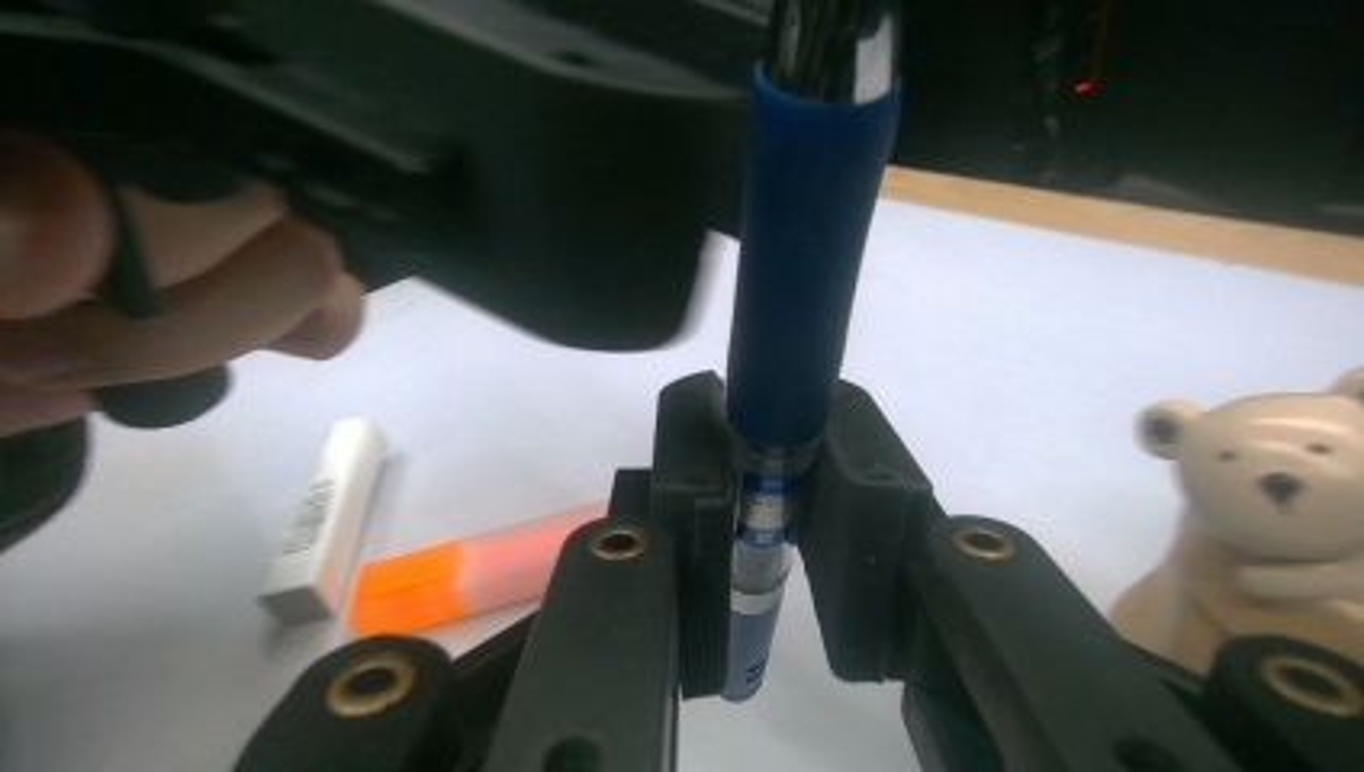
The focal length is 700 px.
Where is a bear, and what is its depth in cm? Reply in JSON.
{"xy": [1272, 474], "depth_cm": 10.2}
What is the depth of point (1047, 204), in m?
0.457
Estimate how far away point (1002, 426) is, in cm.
26.4
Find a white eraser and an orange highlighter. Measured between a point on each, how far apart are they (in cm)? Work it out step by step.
White eraser: at (323, 516), depth ≈ 25.1 cm
Orange highlighter: at (468, 580), depth ≈ 22.4 cm
Offset in the image plane ≈ 6.3 cm
Depth offset = 25.1 - 22.4 = 2.7 cm
Straight-line distance = √(offset in the image plane² + depth offset²) = √(6.3² + 2.7²) = 6.9 cm
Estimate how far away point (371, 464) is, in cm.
28.6
